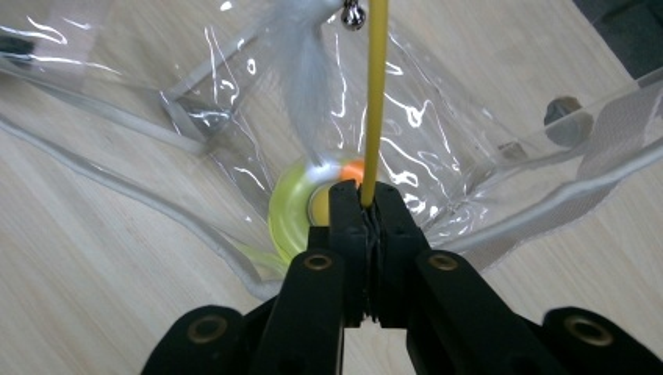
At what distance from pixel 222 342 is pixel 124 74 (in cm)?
31.0

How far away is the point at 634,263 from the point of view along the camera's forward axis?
32.0 cm

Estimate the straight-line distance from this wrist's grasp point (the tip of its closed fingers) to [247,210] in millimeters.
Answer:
195

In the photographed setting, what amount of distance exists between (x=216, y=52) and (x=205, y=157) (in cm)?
9.1

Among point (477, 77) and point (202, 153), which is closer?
point (202, 153)

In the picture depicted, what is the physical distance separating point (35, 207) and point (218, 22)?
0.215m

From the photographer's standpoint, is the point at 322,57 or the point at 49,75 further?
the point at 322,57

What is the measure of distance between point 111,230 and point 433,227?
272 mm

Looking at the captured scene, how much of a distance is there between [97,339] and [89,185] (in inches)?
4.97

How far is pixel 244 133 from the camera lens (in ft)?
0.959

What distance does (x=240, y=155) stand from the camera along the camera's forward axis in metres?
0.291

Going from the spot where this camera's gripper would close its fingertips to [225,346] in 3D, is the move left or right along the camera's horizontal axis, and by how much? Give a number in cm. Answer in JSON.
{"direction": "left", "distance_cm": 2.5}

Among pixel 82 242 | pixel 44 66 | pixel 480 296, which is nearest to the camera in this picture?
pixel 480 296

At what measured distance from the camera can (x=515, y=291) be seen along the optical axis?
1.007 ft

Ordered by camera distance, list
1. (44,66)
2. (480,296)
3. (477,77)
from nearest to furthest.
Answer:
(480,296) → (44,66) → (477,77)

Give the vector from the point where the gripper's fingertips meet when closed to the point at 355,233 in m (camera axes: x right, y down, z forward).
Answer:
(-0.003, 0.005, -0.031)

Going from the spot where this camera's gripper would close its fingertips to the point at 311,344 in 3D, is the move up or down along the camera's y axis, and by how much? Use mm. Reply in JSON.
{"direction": "down", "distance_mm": 17}

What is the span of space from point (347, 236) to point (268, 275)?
0.731ft

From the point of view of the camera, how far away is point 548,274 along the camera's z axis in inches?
12.24

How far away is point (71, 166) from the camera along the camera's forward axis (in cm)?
27.9

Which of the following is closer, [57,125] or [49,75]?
[49,75]

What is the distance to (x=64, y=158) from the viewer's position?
0.911 ft

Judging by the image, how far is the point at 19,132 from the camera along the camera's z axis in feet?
0.905

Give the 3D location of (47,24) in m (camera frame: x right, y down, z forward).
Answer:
(-0.172, -0.099, 0.205)

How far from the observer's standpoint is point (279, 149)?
295mm

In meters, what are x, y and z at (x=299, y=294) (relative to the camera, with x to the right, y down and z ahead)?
(-0.006, 0.020, 0.063)

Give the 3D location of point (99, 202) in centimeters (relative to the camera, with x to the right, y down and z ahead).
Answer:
(-19.2, 1.3, 27.9)
